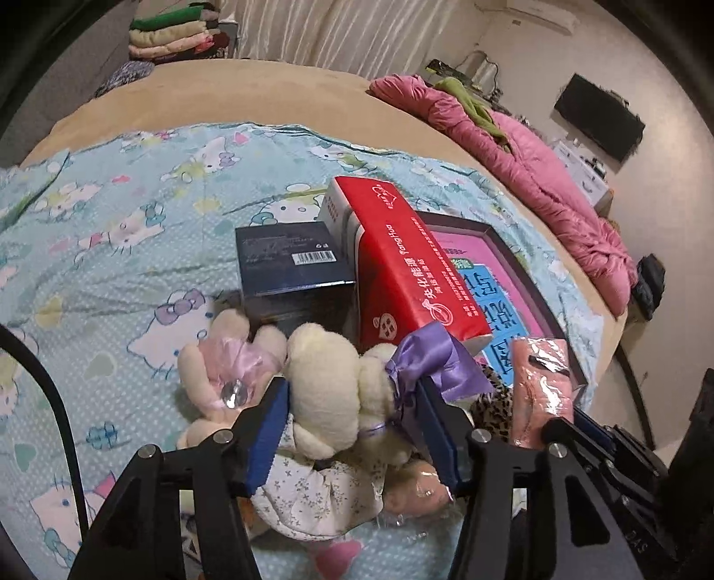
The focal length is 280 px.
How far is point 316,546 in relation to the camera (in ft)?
0.412

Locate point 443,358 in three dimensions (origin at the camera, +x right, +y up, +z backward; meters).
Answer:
(0.040, -0.021, -0.118)

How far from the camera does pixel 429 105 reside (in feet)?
2.590

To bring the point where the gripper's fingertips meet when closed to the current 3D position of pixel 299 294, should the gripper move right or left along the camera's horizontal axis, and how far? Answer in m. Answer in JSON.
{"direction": "left", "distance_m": 0.034}

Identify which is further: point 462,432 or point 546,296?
point 546,296

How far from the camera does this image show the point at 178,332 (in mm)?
183

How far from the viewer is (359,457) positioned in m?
0.121

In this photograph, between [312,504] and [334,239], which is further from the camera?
[334,239]

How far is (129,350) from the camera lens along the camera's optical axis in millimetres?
155

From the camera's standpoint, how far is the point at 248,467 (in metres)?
0.064

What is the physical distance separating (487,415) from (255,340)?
168 mm

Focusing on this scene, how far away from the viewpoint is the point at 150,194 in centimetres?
24.2

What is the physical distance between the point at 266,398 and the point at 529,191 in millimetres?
905

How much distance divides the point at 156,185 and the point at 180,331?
0.222 meters

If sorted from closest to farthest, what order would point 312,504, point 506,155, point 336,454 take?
point 312,504, point 336,454, point 506,155

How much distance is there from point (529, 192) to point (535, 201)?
0.035 metres

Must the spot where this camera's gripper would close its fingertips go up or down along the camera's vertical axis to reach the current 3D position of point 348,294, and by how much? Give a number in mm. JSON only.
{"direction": "up", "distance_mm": 47}

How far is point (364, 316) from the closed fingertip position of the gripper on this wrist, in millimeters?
65

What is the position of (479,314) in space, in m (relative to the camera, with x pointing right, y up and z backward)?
(0.083, -0.002, -0.171)

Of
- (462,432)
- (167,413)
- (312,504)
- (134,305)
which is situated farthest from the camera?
(134,305)

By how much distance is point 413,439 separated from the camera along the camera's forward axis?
0.387 ft

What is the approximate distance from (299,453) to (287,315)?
0.095 m

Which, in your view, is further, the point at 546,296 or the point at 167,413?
the point at 546,296

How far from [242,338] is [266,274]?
0.043 metres

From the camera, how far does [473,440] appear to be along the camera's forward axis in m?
0.071

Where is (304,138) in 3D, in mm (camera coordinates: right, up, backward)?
(-92, 318, -423)

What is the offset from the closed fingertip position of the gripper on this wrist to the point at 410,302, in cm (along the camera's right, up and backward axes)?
(3.3, 4.0, -2.7)
